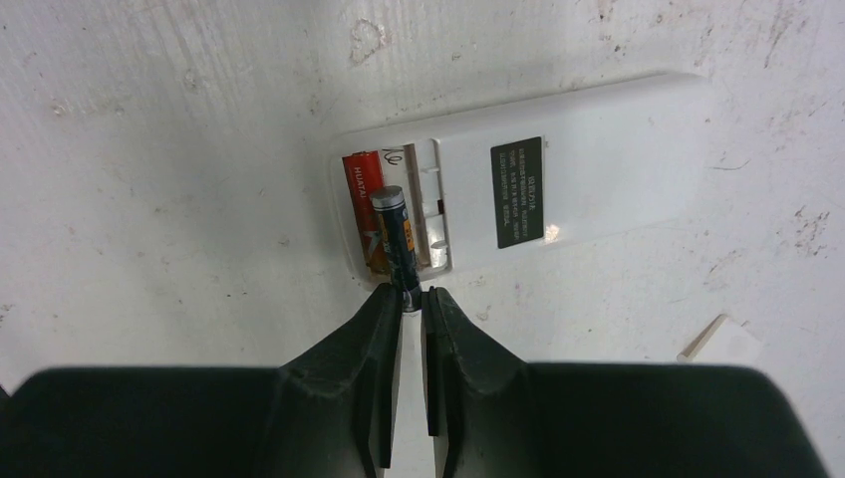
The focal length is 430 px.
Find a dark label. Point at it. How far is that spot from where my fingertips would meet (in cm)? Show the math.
Where the fingertips would meet: pixel (410, 291), depth ≈ 14.9 cm
Dark label: pixel (517, 156), depth ≈ 13.6 cm
Forward = object depth − fingertip depth = 13.6 − 14.9 = -1.3 cm
Right of the fingertips ≈ 3.4 cm
Down from the fingertips ≈ -4.4 cm
Straight-line distance = √(forward² + right² + down²) = √((-1.3)² + 3.4² + (-4.4)²) = 5.7 cm
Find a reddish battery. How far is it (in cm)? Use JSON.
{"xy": [362, 164], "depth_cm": 12.9}
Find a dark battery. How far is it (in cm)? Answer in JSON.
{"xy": [389, 198], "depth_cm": 12.6}
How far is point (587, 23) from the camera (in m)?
0.140
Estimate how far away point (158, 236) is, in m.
0.140
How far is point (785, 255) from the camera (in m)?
0.215
